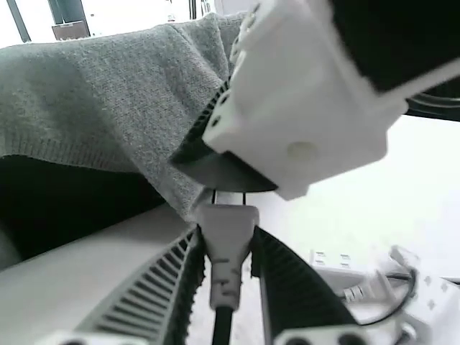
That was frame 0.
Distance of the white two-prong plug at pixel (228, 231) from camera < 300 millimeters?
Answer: yes
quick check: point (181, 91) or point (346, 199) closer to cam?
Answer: point (181, 91)
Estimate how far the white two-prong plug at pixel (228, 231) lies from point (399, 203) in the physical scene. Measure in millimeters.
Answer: 359
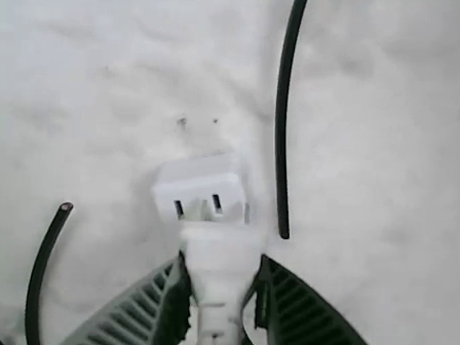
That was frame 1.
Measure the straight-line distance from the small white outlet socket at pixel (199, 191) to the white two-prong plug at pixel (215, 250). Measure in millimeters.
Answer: 39
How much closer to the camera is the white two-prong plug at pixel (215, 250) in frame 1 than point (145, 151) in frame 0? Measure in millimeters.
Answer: 236
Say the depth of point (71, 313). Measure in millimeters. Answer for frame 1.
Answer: 195
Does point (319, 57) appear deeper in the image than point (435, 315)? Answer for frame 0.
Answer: no
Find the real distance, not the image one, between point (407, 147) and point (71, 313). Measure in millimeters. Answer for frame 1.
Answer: 151
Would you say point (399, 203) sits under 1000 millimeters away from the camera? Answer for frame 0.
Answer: yes
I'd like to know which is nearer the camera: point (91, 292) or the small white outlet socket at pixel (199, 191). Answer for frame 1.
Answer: small white outlet socket at pixel (199, 191)
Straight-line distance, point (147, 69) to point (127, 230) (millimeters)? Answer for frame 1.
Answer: 63
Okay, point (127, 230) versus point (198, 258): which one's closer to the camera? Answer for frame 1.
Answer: point (198, 258)
